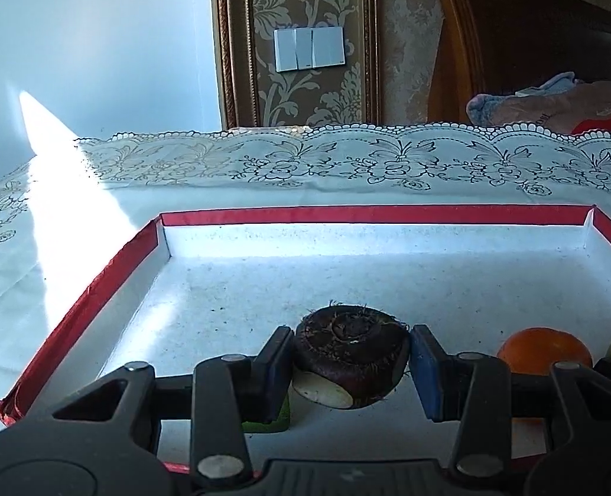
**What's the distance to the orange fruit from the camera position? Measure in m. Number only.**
0.158

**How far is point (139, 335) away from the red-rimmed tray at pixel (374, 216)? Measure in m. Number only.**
0.166

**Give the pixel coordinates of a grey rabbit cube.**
No grey rabbit cube in view

